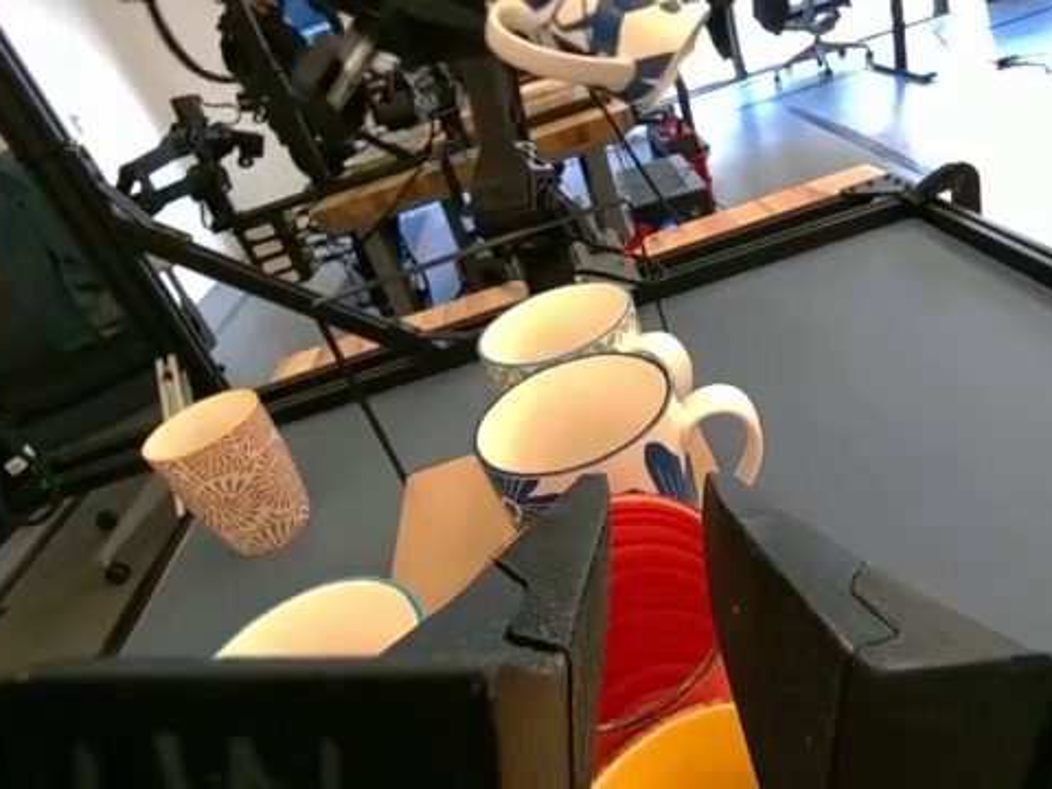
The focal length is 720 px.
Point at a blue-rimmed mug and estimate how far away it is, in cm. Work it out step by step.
Location: (595, 417)
Edge pixels: (476, 451), (756, 416)
Apparent span = √((756 - 476)² + (451 - 416)²) = 282 px
Physical span ≈ 11.6 cm
Distance = focal length · physical span / apparent span = 720 · 11.6 / 282 = 29.6 cm
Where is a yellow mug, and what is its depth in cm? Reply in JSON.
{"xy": [687, 755], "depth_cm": 17.5}
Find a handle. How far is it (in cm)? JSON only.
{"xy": [717, 402], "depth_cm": 29.5}
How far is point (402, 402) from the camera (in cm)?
69.5
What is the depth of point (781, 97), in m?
4.566
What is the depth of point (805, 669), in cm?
6.8
